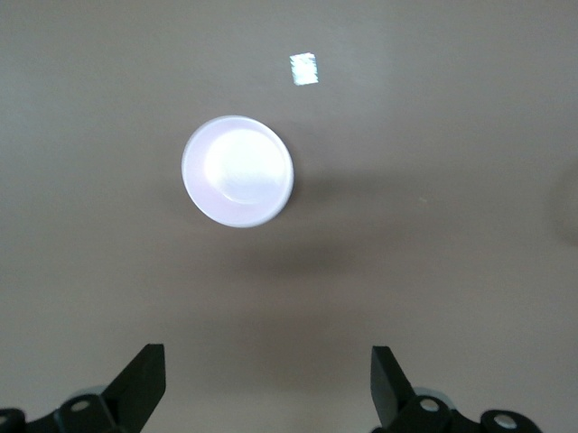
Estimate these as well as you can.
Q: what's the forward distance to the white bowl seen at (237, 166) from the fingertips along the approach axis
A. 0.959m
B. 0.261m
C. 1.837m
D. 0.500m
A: B
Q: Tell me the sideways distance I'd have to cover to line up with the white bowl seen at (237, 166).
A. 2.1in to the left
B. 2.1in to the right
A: A
